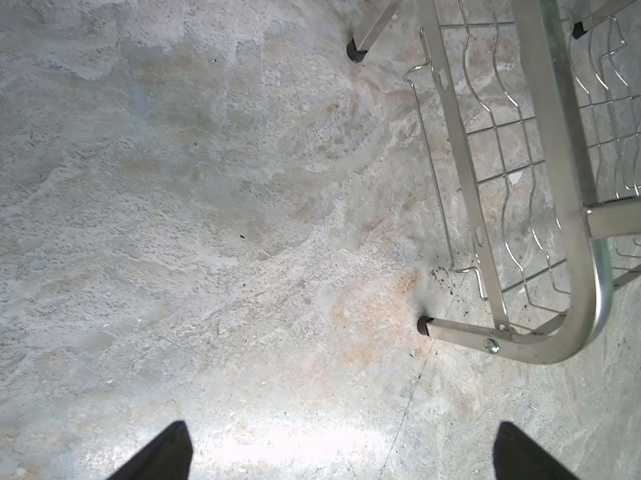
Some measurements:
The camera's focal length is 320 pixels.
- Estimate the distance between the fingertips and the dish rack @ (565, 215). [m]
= 0.125
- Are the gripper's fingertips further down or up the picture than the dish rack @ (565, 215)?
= down
